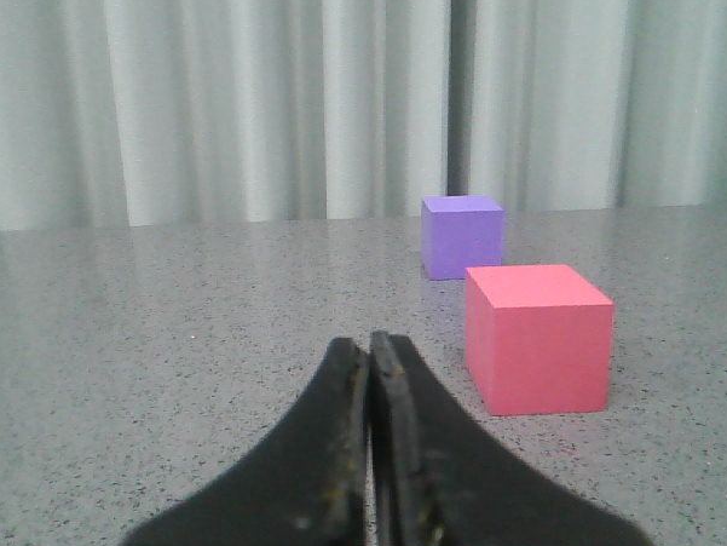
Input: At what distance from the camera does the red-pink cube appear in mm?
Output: 299mm
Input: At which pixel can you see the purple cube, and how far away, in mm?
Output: (x=462, y=234), 496mm
